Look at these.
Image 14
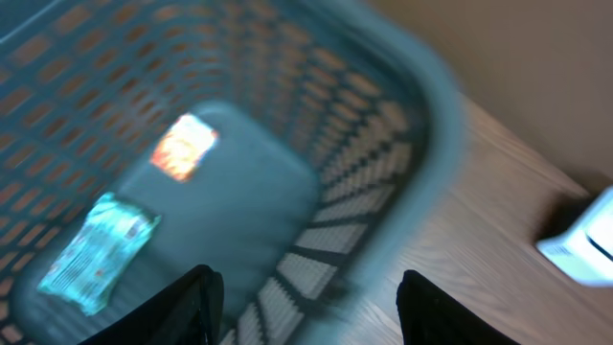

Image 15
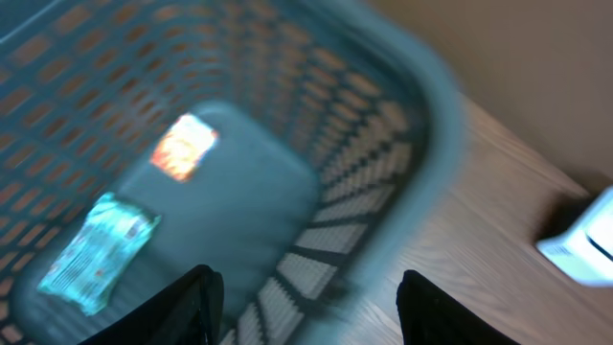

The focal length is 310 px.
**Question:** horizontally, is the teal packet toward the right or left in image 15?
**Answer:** Left

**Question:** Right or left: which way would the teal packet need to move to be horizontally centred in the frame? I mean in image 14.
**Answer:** Right

